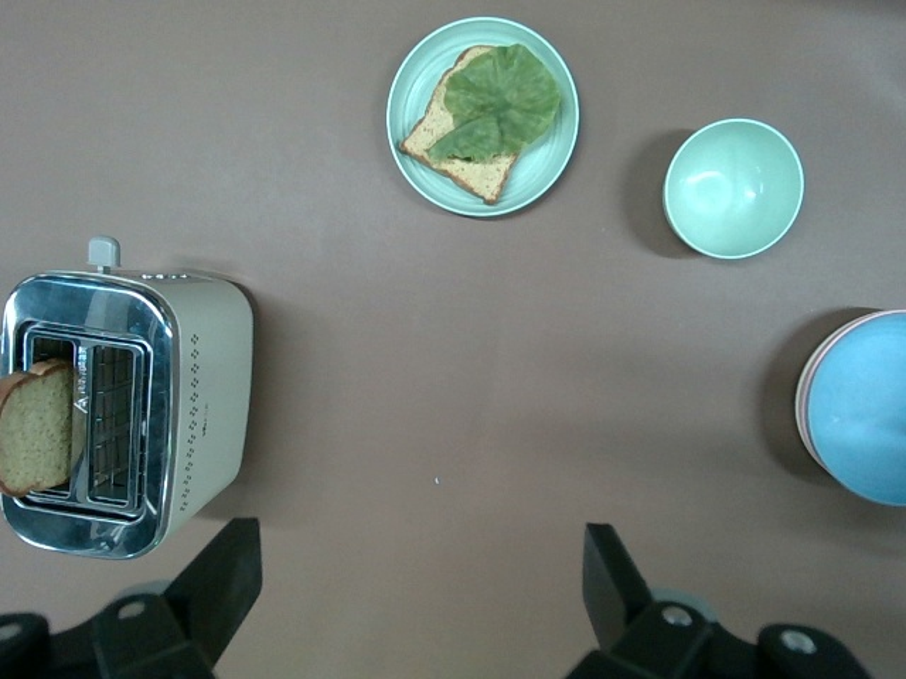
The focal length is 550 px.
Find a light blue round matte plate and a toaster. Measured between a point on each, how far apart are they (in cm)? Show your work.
Light blue round matte plate: at (540, 166), depth ≈ 58.1 cm
Toaster: at (156, 345), depth ≈ 45.4 cm
Gap in the image plane ≈ 38.8 cm
Depth gap = 58.1 - 45.4 = 12.7 cm
Straight-line distance = √(gap in the image plane² + depth gap²) = √(38.8² + 12.7²) = 40.8 cm
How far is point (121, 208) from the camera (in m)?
0.615
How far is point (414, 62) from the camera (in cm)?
57.0
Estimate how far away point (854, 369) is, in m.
0.579
